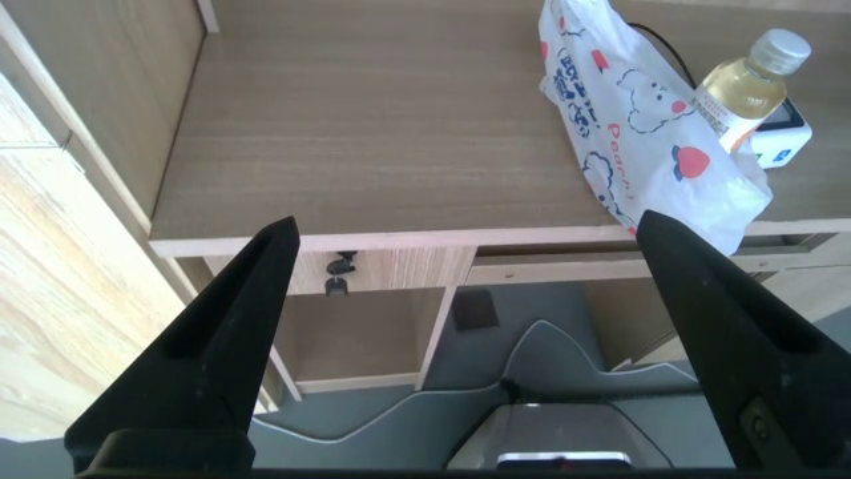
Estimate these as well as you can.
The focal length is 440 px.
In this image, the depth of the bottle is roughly 390 mm.
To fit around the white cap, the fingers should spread 40 mm.
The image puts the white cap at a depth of 361 mm.
